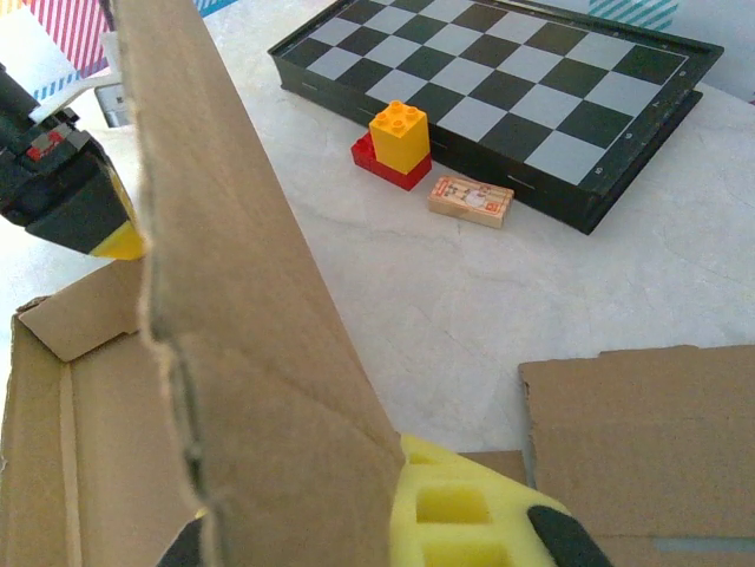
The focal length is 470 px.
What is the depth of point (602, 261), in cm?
32.0
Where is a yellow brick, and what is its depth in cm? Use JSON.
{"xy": [400, 131], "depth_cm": 34.3}
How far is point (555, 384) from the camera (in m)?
0.279
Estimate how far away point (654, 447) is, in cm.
25.3
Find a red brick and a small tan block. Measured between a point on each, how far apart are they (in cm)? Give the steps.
Red brick: at (394, 174), depth: about 38.3 cm
Small tan block: at (471, 199), depth: about 35.3 cm
Gap across the image: about 6.3 cm
Depth gap = 38.3 - 35.3 = 3.0 cm
Total distance = sqrt(gap across the image^2 + depth gap^2) = sqrt(6.3^2 + 3.0^2) = 7.0 cm
